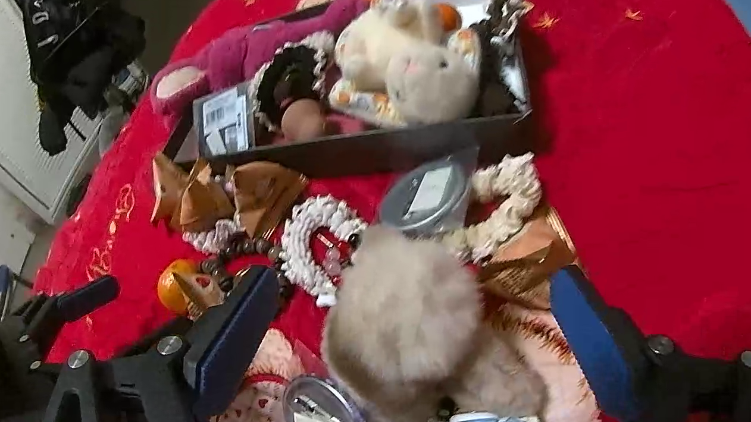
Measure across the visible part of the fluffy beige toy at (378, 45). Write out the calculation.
Actual size ≈ 7.2 cm
Opposite edges: (342, 76), (429, 2)
Size in pixels = √((429 - 342)² + (76 - 2)²) = 114 px
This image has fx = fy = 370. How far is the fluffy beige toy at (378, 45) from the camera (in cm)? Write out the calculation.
Distance = focal length · actual size / size in pixels = 370 · 7.2 / 114 = 23.4 cm
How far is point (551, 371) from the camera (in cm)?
13.6
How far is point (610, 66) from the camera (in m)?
0.24
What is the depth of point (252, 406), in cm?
15.9
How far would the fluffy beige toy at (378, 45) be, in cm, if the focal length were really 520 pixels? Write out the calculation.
Distance = focal length · actual size / size in pixels = 520 · 7.2 / 114 = 32.8 cm
